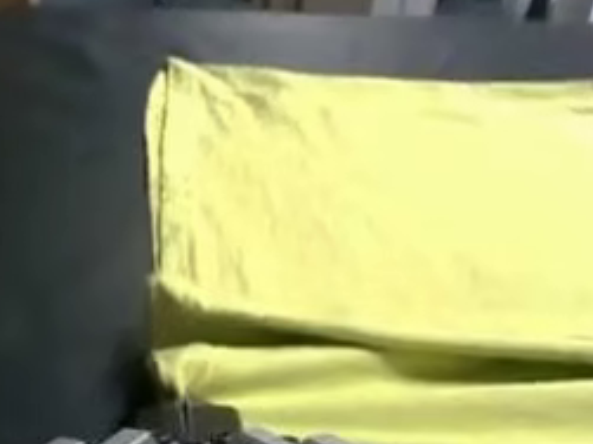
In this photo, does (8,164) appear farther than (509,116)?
No

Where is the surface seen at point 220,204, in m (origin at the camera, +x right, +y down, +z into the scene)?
(-0.036, -0.008, 0.363)

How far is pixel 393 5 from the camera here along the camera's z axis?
4.283 ft

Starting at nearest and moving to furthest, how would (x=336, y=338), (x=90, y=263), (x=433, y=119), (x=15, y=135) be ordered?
(x=336, y=338) < (x=90, y=263) < (x=15, y=135) < (x=433, y=119)

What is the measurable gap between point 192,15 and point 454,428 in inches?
17.37

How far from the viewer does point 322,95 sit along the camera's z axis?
0.483 meters

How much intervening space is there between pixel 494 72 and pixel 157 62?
23.5 cm

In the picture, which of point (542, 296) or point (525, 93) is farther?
point (525, 93)

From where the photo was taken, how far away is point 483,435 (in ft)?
0.899

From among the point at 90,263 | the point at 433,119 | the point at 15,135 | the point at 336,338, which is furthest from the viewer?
the point at 433,119

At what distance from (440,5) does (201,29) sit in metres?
3.173

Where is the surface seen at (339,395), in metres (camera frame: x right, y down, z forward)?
(0.013, 0.059, 0.272)

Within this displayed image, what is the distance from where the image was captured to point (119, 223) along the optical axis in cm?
35.7

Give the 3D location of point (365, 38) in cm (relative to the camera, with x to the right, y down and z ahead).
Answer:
(4.9, -13.9, 60.9)

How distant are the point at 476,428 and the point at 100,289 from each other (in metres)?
0.150

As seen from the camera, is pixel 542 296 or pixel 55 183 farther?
pixel 55 183

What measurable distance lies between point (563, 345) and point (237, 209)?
0.477 ft

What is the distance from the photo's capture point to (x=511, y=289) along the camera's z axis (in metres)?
0.335

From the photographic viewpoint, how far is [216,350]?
27.3cm

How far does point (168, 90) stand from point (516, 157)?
0.196m

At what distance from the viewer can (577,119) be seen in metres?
0.495

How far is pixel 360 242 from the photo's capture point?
0.350 meters

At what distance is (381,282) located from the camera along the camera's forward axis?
327mm
